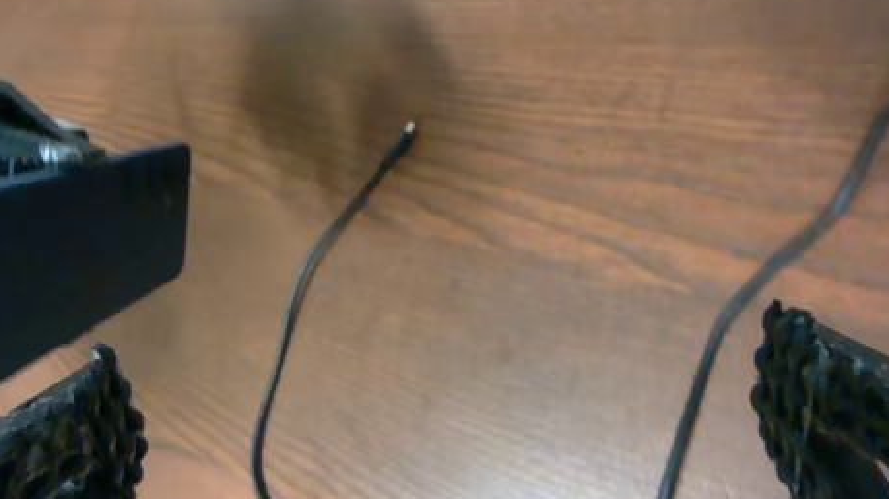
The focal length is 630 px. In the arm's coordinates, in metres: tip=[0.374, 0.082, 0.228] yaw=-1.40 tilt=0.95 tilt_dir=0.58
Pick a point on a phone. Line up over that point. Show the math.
Phone: pixel (32, 251)
Spot straight below the gripper: (680, 425)
Gap right in the picture: about -0.182 m
Gap up in the picture: about 0.055 m
Picture right, in the arm's axes = (cos(yaw), sin(yaw)) = (cos(-1.40), sin(-1.40)) = (0.170, -0.985)
Picture up, in the arm's axes = (-sin(yaw), cos(yaw)) = (0.985, 0.170)
Move = gap right * picture right + gap up * picture up = -0.182 * (0.170, -0.985) + 0.055 * (0.985, 0.170) = (0.023, 0.189) m
New position = tip + move = (0.374, 0.082) + (0.023, 0.189) = (0.397, 0.271) m
Distance to move = sqrt(0.023^2 + 0.189^2) = 0.190 m
Lined up before moving (within 0.02 m)? 0.190 >= 0.02, so no
